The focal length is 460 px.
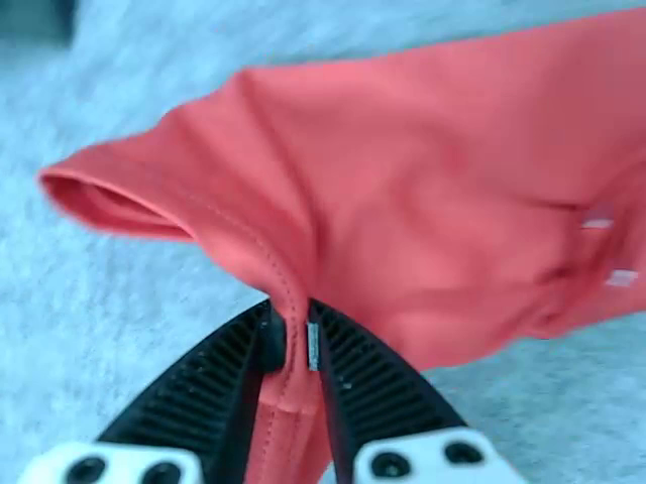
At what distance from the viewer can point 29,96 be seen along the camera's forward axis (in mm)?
191

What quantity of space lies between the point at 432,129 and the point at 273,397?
0.104 m

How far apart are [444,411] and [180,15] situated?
0.173 m

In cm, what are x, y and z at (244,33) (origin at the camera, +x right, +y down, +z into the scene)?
(-2.6, -8.0, 18.3)

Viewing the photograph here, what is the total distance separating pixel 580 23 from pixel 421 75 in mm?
60

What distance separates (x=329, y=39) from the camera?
18.2cm

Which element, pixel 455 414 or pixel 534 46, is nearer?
pixel 455 414

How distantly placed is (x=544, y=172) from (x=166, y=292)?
0.160 metres

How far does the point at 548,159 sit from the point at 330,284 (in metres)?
0.090

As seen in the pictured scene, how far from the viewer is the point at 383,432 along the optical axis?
3.23 inches

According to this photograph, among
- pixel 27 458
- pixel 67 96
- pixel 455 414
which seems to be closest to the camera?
pixel 455 414

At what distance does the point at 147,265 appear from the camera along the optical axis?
0.201 meters

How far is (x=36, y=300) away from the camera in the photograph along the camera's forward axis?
8.09 inches

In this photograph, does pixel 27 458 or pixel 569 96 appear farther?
pixel 27 458

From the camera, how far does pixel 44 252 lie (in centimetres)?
19.9

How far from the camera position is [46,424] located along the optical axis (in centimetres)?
22.4

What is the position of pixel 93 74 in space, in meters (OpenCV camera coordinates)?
(-0.089, -0.066, 0.189)

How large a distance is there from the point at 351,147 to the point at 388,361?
8.7cm

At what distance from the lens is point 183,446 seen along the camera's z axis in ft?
0.259

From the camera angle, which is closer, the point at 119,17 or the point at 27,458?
the point at 119,17

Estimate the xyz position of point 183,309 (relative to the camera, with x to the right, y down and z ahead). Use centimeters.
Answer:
(-5.8, 3.3, 20.6)

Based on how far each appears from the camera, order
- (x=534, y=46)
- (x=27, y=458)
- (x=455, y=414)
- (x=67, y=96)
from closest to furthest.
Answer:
1. (x=455, y=414)
2. (x=534, y=46)
3. (x=67, y=96)
4. (x=27, y=458)

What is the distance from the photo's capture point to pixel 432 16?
0.591 feet
